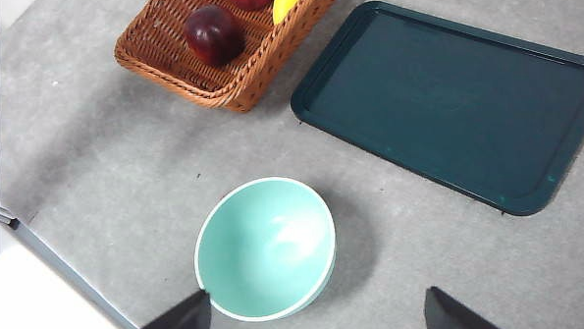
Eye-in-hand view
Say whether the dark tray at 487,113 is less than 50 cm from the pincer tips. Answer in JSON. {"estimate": true}
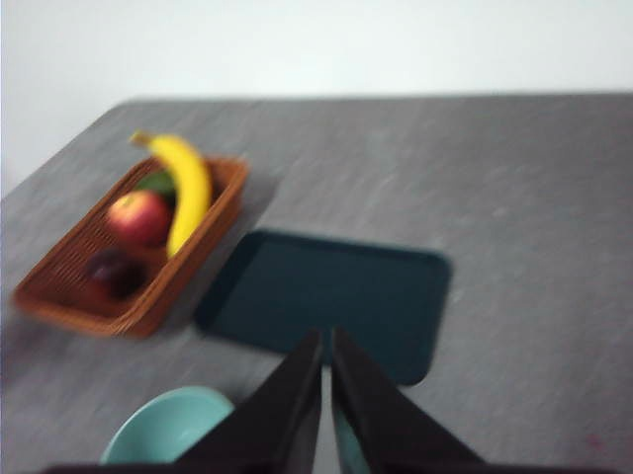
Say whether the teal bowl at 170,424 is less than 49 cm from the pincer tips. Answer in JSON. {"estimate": true}
